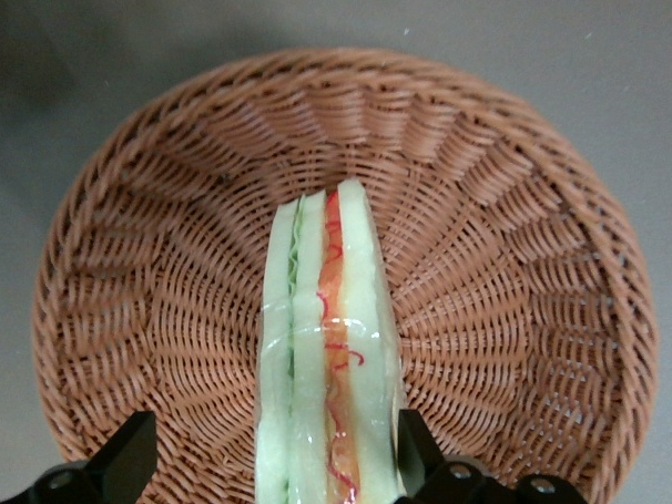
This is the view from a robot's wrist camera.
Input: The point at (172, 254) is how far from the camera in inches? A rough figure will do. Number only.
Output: 9
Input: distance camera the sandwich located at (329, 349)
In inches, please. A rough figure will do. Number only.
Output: 6
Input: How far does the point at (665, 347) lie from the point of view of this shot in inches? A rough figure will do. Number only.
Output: 10
